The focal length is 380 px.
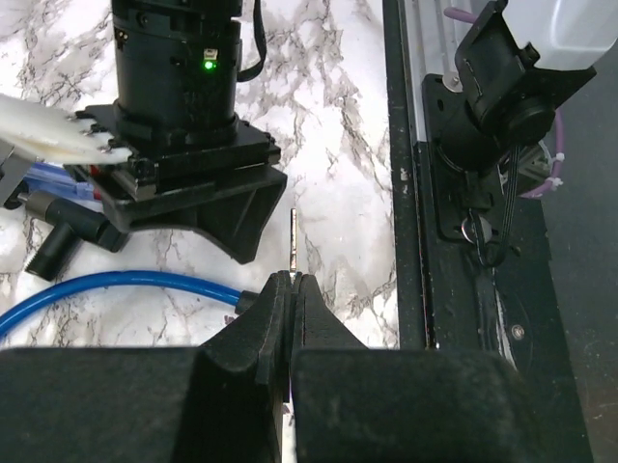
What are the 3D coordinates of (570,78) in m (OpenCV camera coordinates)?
(0.176, -0.107, 0.255)

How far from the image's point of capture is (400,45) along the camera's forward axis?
451mm

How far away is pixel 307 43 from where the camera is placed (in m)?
0.42

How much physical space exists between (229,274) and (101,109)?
160mm

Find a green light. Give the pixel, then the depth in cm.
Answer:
(209, 67), 16.8 cm

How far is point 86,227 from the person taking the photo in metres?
0.29

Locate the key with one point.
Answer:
(293, 234)

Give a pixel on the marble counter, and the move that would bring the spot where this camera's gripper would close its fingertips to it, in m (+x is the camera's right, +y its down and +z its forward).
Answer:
(338,116), offset (0.034, -0.144, 0.244)

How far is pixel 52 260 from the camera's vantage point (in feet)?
0.92

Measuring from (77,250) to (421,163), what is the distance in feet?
1.06

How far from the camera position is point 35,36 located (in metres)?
0.38

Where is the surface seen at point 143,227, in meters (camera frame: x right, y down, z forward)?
(-0.078, -0.004, 0.175)

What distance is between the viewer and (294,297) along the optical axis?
0.12 meters

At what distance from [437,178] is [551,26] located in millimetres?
163

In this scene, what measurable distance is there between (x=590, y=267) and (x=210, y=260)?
14.16 inches

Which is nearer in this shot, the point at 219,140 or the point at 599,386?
the point at 219,140

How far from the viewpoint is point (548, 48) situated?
0.23 m

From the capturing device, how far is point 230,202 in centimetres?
22.1

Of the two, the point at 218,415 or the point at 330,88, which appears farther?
the point at 330,88

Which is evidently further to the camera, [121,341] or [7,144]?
[121,341]
